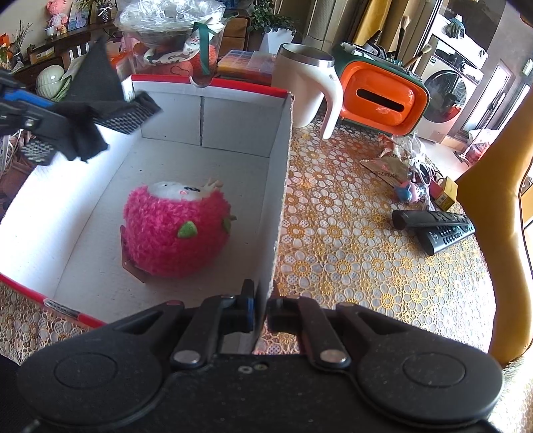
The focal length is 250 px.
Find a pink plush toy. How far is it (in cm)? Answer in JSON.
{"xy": [177, 230], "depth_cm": 16.8}
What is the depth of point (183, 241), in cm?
16.9
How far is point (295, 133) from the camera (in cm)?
39.3
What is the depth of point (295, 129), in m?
0.401
